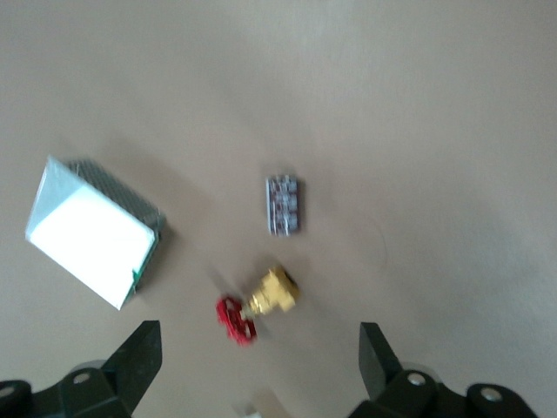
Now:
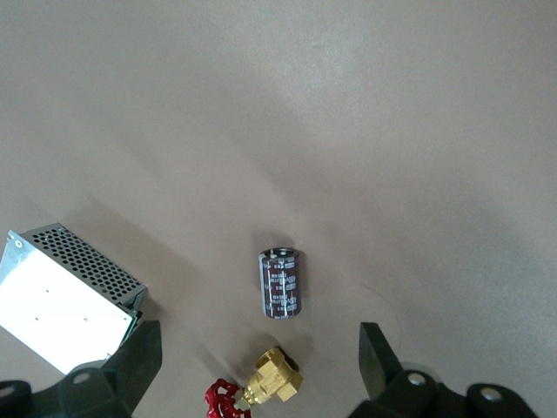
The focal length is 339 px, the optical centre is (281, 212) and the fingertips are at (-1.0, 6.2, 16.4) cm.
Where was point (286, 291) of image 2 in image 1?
[289, 212]
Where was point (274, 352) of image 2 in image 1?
[276, 268]
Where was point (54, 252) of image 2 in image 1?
[86, 180]
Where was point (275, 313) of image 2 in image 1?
[278, 231]
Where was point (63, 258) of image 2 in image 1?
[94, 186]
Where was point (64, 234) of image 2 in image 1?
[93, 166]
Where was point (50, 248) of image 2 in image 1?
[83, 177]
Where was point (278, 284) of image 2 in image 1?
[281, 206]
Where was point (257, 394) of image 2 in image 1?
[261, 303]
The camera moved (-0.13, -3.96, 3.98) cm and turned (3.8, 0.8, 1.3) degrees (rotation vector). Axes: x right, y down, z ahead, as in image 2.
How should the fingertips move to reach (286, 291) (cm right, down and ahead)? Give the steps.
Same point in image 1: (289, 212)
Lens distortion: small
Without the rotation = (289, 212) rotated by (-3.8, -0.8, -1.3) degrees = (285, 234)
Disparity in y = 234 - 291 = -57 px
Pixels from centre = 234 - 212 = 22 px
Depth = (focal length × move down - pixels from centre × move ahead) / disparity = (339 × (-3.96) - 22 × 3.98) / (-57) = (-1342.44 - 87.56) / (-57) = -1430 / (-57) = 25.1 cm
Right of the camera = (x - centre x) × depth / focal length = (286 - 281) × 25.1 / 339 = 0.4 cm
Down from the camera = (y - centre y) × depth / focal length = (291 - 212) × 25.1 / 339 = 5.8 cm
From the fingertips = (right, down, depth) - fingertips = (0.4, 5.8, 25.1) - (-1.0, 6.2, 16.4) = (1.4, -0.4, 8.7) cm
If I closed now, would that point be between the fingertips? no
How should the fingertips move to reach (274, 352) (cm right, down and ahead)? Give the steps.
Same point in image 1: (276, 268)
Lens distortion: small
Without the rotation = (276, 268) rotated by (-3.8, -0.8, -1.3) degrees = (273, 292)
Disparity in y = 292 - 352 = -60 px
Pixels from centre = 292 - 212 = 80 px
Depth = (focal length × move down - pixels from centre × move ahead) / disparity = (339 × (-3.96) - 80 × 3.98) / (-60) = (-1342.44 - 318.4) / (-60) = -1660.84 / (-60) = 27.7 cm
Right of the camera = (x - centre x) × depth / focal length = (274 - 281) × 27.7 / 339 = -0.6 cm
Down from the camera = (y - centre y) × depth / focal length = (352 - 212) × 27.7 / 339 = 11.4 cm
From the fingertips = (right, down, depth) - fingertips = (-0.6, 11.4, 27.7) - (-1.0, 6.2, 16.4) = (0.4, 5.2, 11.3) cm
If I closed now, would that point be between the fingertips? no
